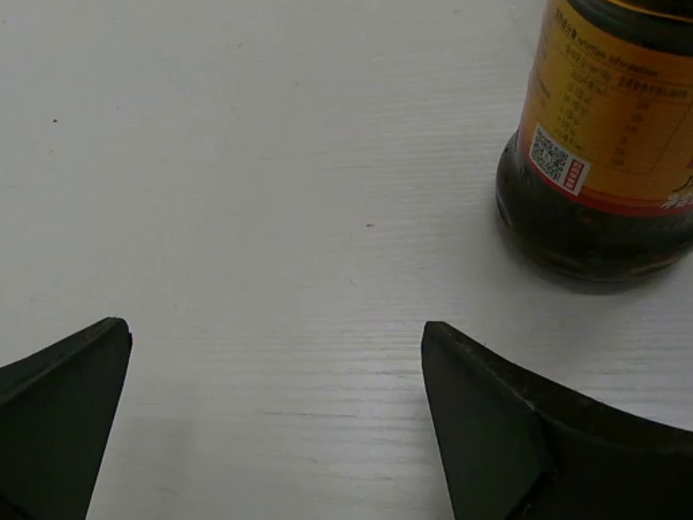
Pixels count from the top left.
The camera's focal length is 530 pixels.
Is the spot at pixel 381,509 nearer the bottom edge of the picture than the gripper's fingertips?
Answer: Yes.
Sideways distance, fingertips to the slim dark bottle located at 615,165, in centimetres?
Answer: For the slim dark bottle located at 615,165: 8.5cm to the right.
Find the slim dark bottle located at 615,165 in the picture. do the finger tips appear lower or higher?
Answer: The finger tips are lower in the picture.
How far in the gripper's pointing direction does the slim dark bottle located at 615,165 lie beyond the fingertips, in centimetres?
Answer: Approximately 2.1cm.
